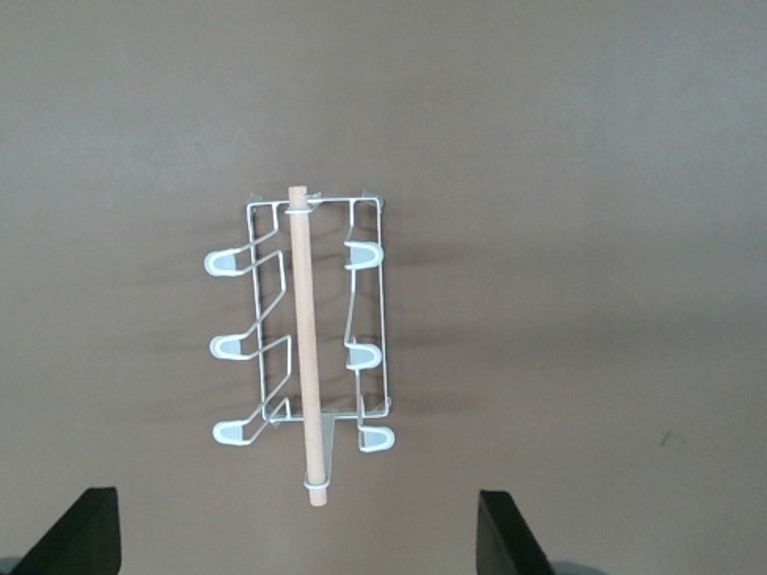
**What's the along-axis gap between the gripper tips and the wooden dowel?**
About 285 millimeters, forward only.

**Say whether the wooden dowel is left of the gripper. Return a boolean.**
True

